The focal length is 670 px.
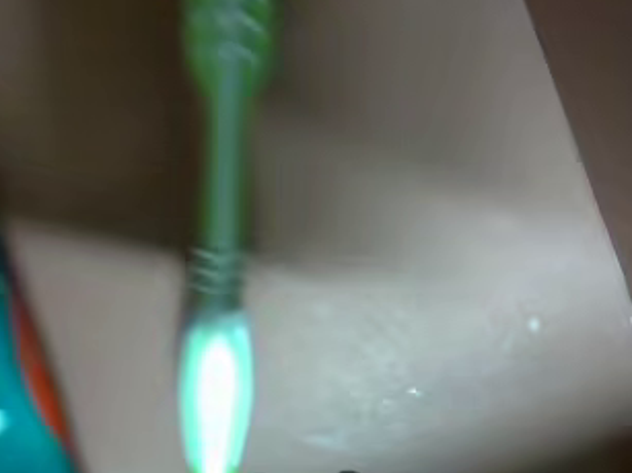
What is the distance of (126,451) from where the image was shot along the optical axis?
0.465ft

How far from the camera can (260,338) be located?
5.36 inches

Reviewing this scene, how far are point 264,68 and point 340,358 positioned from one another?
0.060m

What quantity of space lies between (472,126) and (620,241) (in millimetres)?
36

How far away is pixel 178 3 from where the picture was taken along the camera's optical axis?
0.389ft

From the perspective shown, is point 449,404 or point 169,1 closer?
point 169,1

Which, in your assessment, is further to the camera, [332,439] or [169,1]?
[332,439]

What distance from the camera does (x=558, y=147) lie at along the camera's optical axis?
0.128 m

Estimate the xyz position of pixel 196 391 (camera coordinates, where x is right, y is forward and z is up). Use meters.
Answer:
(-0.025, 0.135, -0.032)

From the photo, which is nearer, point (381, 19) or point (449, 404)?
point (381, 19)

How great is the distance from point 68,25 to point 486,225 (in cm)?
8.6

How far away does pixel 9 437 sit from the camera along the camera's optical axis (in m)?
0.121

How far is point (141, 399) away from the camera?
0.139m

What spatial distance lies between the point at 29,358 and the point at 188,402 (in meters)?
0.033

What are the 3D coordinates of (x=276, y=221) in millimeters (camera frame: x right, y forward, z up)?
(-8, 130, 3)

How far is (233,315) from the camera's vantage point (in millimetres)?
133

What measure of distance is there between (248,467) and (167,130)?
2.92 inches

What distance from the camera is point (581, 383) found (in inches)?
5.58

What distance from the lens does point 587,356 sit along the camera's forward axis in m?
0.140

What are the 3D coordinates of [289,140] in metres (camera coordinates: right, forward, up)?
(-0.005, 0.126, 0.018)

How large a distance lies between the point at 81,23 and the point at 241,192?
0.041 meters
